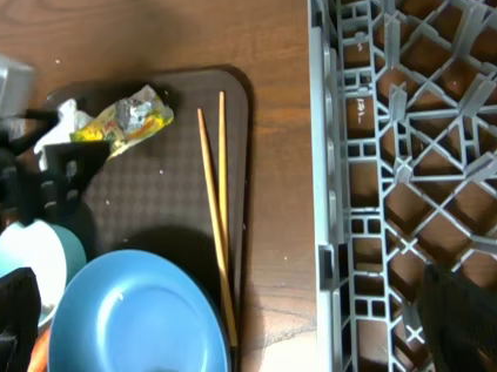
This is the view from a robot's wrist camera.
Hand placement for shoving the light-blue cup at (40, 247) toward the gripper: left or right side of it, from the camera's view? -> Left.
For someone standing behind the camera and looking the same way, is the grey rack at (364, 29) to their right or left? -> Right.
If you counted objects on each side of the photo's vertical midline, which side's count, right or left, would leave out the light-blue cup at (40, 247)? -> Right.
